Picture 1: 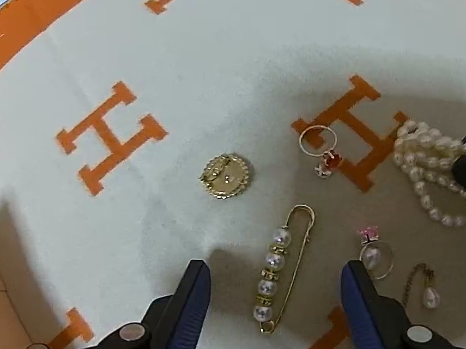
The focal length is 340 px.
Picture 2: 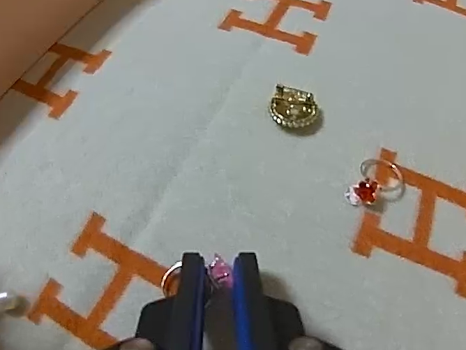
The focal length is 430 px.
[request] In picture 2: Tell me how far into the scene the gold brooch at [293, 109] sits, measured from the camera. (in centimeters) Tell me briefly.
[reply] 16.3 cm from the camera.
